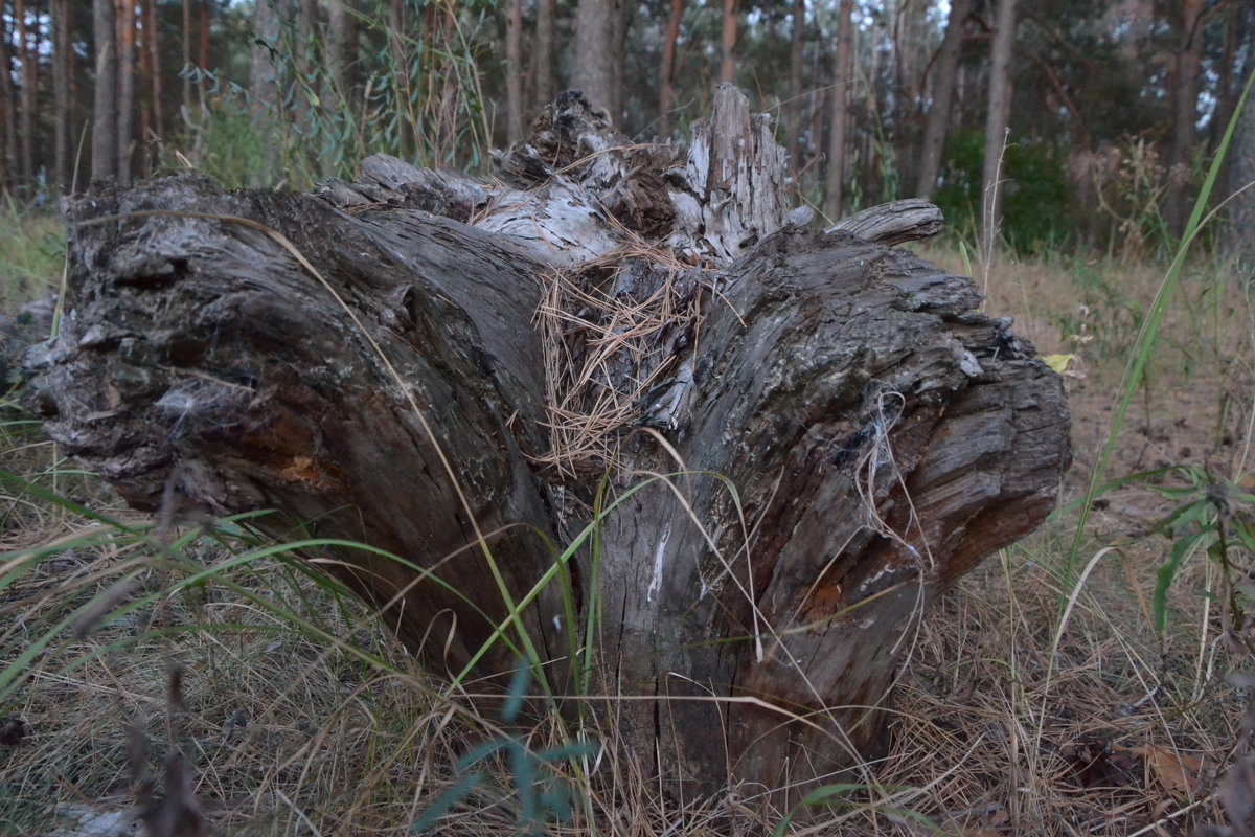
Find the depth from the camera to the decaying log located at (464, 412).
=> 73.7 centimetres
